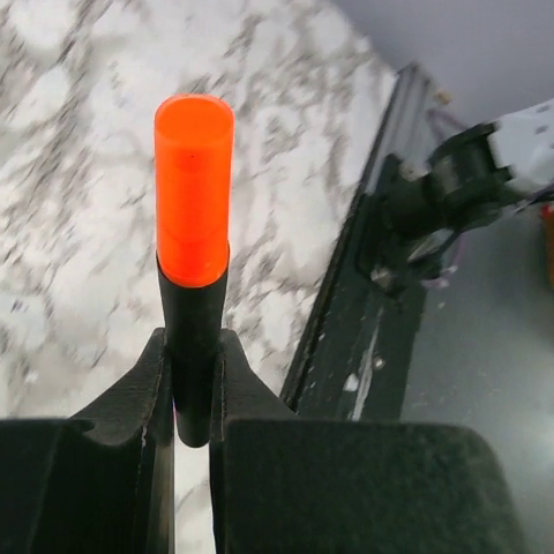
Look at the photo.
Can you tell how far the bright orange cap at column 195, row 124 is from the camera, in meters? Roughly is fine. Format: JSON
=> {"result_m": 0.08}
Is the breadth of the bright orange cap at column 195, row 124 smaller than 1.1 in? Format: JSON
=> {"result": true}
